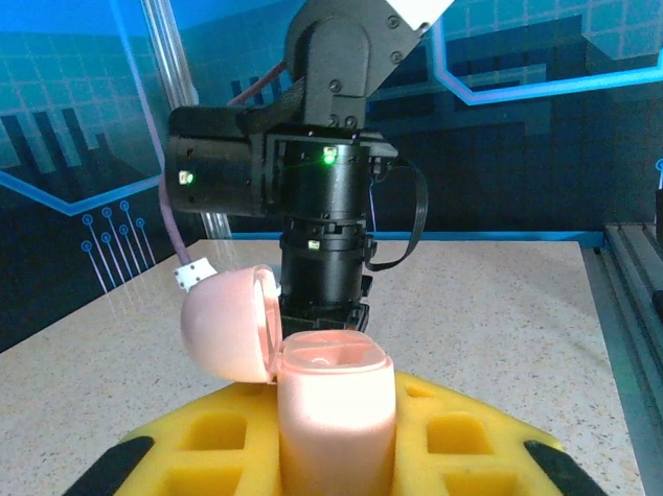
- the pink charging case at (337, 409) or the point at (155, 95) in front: The pink charging case at (337, 409)
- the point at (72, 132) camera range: 0.636 metres
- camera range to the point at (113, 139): 0.697 metres
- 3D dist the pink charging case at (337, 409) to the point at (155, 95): 0.853 metres
